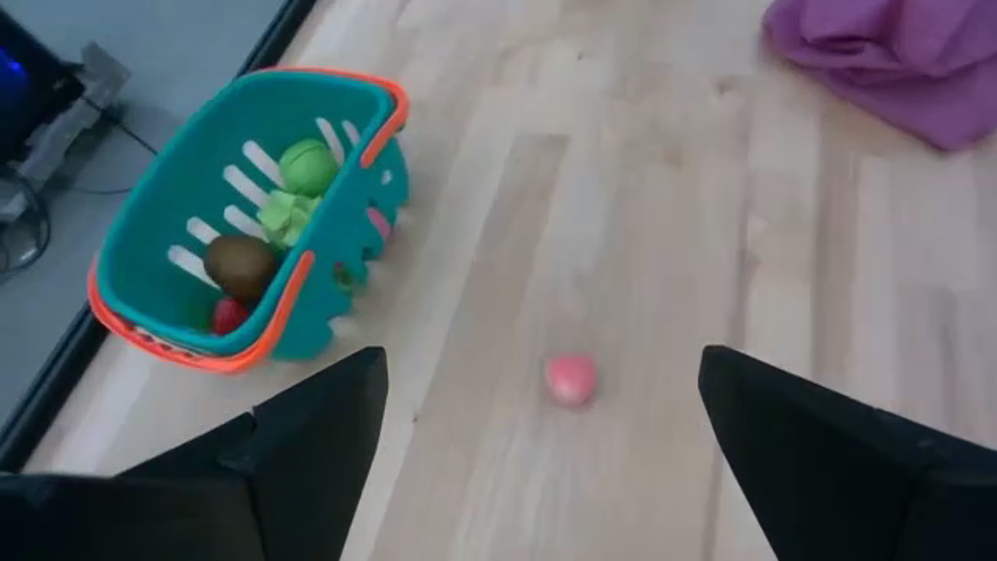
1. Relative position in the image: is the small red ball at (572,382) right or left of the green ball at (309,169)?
right
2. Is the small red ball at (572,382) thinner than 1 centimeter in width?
No
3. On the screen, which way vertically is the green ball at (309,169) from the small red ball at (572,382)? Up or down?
up
